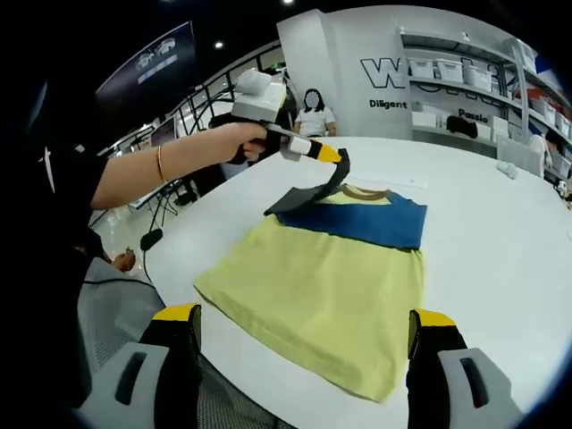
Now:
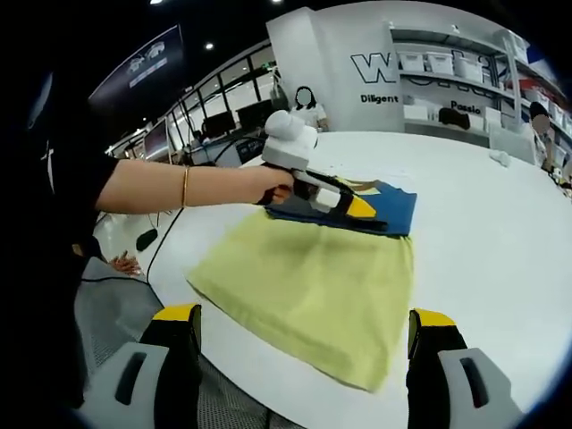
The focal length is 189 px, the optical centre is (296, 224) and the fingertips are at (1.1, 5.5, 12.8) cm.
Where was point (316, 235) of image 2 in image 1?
[327, 245]
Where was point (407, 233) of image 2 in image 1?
[418, 246]
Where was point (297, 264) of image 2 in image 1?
[307, 274]
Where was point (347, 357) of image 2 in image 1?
[357, 370]
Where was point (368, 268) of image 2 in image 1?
[379, 281]
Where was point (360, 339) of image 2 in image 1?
[370, 352]
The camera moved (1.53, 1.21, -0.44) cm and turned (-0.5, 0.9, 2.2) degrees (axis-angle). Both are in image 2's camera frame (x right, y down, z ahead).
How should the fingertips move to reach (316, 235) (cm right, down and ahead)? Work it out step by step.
In image 1: (327, 245)
Lens distortion: small
With the camera's turn undone = (327, 245) rotated by (0.5, -0.9, -2.2) degrees = (325, 242)
Disparity in x = 325 - 316 = 9 px, too small to triangulate
Estimated depth ≈ 33.4 cm
Right of the camera = (x - centre x) × depth / focal length = (316 - 296) × 33.4 / 189 = 3.5 cm
Down from the camera = (y - centre y) × depth / focal length = (235 - 224) × 33.4 / 189 = 1.9 cm
From the fingertips = (right, down, depth) - fingertips = (3.5, 1.9, 33.4) - (1.1, 5.5, 12.8) = (2.4, -3.6, 20.6) cm
Between the fingers? no
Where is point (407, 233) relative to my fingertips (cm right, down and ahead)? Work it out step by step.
In image 1: (418, 246)
Lens distortion: too large to triangulate
Estimated depth ≈ 27.5 cm
Right of the camera ≈ 18.3 cm
Down from the camera ≈ 1.4 cm
From the fingertips = (right, down, depth) - fingertips = (18.3, 1.4, 27.5) - (1.1, 5.5, 12.8) = (17.2, -4.1, 14.7) cm
Between the fingers? no
